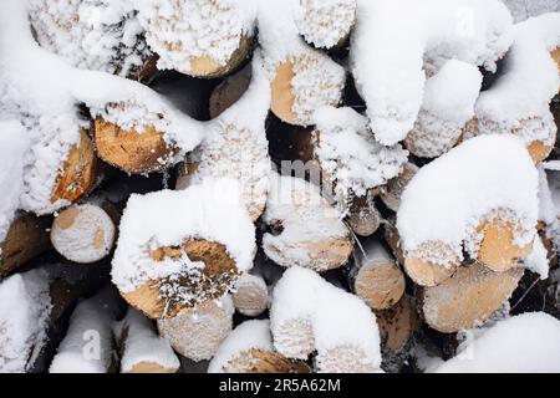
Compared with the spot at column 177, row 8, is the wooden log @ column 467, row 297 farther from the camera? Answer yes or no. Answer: yes
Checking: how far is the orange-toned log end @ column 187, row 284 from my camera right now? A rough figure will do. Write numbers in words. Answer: seven feet
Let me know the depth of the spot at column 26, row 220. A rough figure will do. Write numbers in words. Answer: eight feet
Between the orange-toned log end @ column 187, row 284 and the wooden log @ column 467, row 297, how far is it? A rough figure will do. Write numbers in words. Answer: three feet
